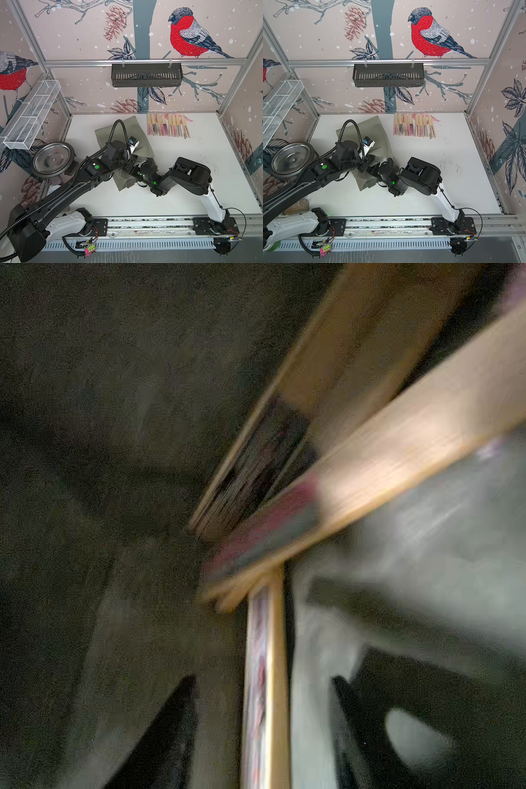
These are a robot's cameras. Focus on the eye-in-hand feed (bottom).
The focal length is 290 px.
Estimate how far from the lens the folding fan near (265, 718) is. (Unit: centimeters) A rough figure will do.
I'd estimate 14 centimeters.
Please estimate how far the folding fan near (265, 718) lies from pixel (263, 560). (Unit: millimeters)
Somewhere around 68 millimeters.
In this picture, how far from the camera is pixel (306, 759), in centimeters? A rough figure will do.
12 centimeters or so.
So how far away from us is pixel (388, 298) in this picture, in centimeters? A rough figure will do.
Around 12 centimeters.
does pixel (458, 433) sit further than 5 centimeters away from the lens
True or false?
True
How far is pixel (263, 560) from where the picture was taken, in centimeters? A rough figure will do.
Roughly 13 centimeters from the viewpoint.
